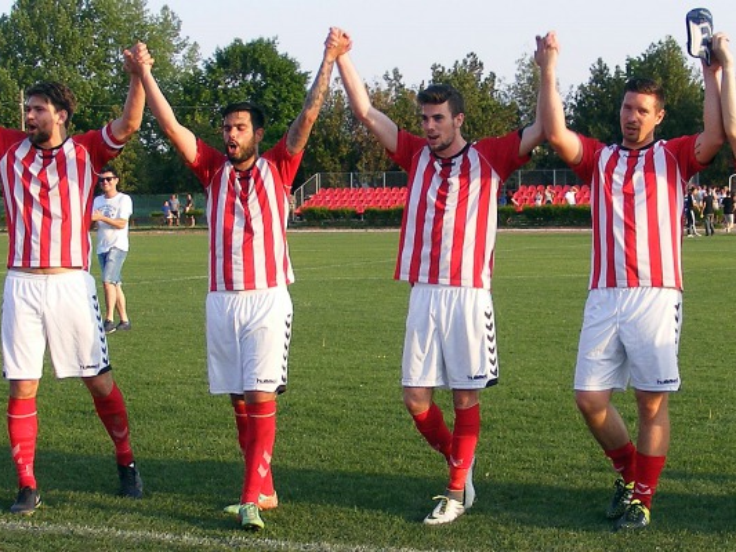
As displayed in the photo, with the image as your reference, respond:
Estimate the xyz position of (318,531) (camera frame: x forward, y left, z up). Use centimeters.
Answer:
(611, 23, -119)

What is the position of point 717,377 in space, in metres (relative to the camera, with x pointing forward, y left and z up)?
(10.28, -2.77, -0.80)

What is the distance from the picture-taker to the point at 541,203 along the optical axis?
171 ft

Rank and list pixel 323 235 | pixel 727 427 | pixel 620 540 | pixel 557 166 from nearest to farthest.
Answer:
pixel 620 540 → pixel 727 427 → pixel 323 235 → pixel 557 166

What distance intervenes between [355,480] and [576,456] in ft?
4.39

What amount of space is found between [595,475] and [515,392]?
8.83ft

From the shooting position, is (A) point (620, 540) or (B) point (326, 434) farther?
(B) point (326, 434)

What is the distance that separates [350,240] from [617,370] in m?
34.1

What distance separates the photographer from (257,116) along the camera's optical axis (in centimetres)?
669

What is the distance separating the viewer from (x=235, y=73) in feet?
259

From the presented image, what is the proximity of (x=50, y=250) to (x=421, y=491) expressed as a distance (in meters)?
2.28

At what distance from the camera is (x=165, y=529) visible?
6.21 m

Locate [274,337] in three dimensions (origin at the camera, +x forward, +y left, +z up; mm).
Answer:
(6466, 461, -302)

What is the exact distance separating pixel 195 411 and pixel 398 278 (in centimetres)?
332

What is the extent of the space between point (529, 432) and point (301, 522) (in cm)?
236

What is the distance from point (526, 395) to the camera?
962 centimetres

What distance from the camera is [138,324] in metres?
15.2

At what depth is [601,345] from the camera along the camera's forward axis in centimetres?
607

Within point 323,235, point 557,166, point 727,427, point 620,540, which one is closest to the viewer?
point 620,540

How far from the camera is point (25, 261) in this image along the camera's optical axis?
6.65 metres

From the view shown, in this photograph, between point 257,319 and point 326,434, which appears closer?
point 257,319

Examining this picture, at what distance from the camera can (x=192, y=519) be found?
6.42 m

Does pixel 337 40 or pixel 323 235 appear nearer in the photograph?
pixel 337 40
